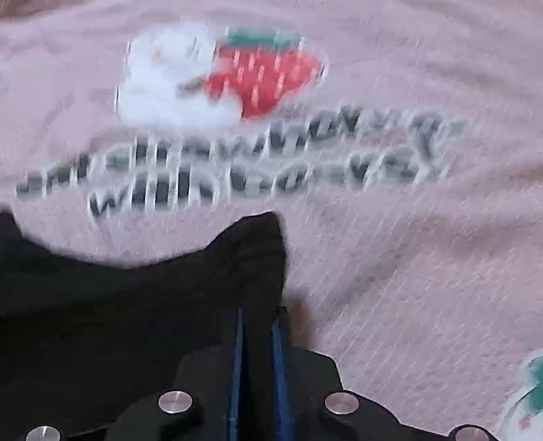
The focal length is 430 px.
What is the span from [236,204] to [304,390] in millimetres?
118

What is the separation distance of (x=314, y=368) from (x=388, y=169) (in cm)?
12.3

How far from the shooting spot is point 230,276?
15.6 cm

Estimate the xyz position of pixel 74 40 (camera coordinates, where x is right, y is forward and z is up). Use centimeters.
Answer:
(-18.6, 34.6, 17.1)

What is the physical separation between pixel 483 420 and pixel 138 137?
0.733 feet

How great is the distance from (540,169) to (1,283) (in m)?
0.262

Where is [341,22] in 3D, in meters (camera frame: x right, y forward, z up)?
(0.054, 0.295, 0.150)

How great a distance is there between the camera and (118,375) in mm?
142

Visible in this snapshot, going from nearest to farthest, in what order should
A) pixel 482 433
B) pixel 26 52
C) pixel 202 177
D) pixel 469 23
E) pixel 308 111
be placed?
1. pixel 482 433
2. pixel 202 177
3. pixel 308 111
4. pixel 469 23
5. pixel 26 52

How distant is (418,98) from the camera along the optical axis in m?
0.223

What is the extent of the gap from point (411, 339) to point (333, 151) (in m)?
0.100

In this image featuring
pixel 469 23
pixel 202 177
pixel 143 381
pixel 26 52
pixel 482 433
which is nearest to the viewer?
pixel 482 433

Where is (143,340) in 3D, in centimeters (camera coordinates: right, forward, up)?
(-4.8, 15.0, -4.5)

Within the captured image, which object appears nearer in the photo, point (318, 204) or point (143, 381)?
point (143, 381)

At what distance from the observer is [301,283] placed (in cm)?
16.3

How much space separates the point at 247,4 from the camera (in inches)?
13.29

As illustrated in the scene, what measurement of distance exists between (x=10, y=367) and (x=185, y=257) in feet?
0.298

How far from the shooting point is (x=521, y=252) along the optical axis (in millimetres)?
154

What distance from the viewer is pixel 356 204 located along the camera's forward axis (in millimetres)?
181

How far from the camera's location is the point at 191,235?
0.185m

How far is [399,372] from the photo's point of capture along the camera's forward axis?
0.137 m

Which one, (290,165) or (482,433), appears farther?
(290,165)

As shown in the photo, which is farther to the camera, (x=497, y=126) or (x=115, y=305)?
(x=497, y=126)
